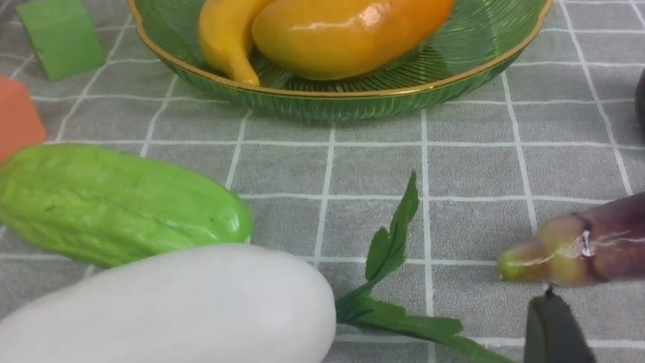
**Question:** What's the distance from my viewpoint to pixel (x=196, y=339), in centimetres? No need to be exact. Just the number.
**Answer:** 20

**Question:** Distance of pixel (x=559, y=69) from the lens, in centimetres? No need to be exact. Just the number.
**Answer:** 38

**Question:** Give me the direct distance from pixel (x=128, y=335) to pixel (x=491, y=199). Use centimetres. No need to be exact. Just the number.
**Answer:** 18

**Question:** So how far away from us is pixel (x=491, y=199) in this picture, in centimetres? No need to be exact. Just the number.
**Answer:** 30

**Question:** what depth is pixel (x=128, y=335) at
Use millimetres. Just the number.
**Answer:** 202

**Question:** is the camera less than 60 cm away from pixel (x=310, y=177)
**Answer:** Yes.

